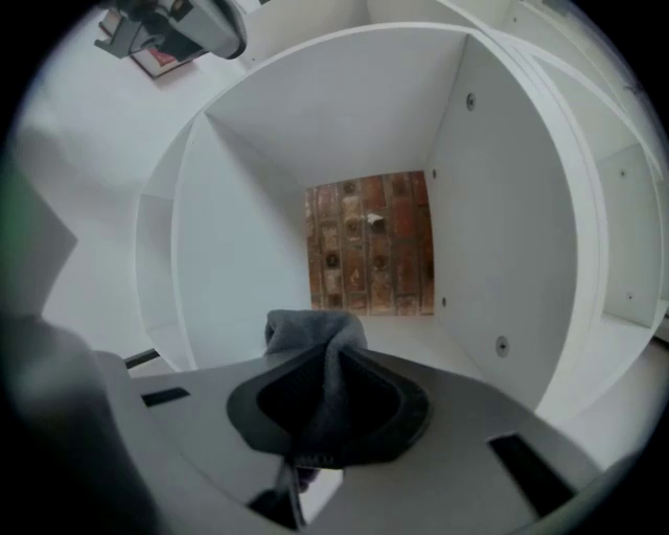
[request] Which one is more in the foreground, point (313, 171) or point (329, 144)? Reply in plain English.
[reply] Closer: point (329, 144)
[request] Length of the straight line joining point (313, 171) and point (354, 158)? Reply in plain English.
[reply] Roughly 7.4 cm in a straight line.
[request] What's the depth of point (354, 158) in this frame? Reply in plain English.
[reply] Around 20.8 cm.
